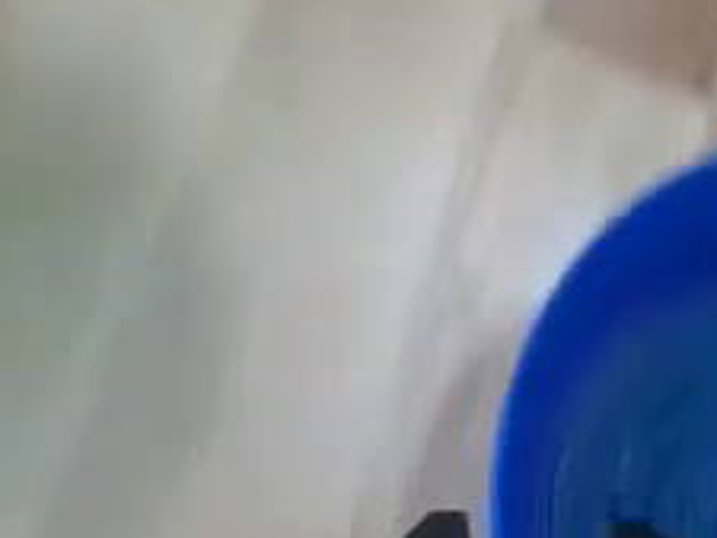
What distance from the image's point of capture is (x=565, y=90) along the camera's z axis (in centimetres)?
19.2

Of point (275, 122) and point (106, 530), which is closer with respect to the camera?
point (106, 530)

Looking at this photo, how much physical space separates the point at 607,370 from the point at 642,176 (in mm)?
54

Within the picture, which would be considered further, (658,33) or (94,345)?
(658,33)

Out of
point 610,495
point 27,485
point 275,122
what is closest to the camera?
point 610,495

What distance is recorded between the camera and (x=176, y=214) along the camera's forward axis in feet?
0.600

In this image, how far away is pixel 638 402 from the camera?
0.482 feet

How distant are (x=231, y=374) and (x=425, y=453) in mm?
35

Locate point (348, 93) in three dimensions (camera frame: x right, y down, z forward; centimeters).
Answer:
(-0.1, -3.1, 19.0)

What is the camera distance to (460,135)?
189 mm

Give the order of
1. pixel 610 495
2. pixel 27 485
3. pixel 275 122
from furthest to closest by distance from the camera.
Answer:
1. pixel 275 122
2. pixel 27 485
3. pixel 610 495

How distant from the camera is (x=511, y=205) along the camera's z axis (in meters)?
0.186

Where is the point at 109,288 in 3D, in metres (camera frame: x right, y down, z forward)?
(-0.041, 0.004, 0.179)

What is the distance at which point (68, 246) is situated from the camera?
0.181m

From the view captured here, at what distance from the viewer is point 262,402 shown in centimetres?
17.1

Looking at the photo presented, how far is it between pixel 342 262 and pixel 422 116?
0.101 feet

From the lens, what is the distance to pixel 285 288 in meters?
0.179

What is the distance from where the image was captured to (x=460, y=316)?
18.0 cm

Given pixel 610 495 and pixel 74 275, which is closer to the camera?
pixel 610 495

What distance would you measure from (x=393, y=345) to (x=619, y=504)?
5.0 centimetres

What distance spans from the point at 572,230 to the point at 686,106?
0.034 metres

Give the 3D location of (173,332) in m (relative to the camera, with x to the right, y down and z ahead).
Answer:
(-0.030, 0.011, 0.176)

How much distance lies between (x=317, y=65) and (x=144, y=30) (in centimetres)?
3.1
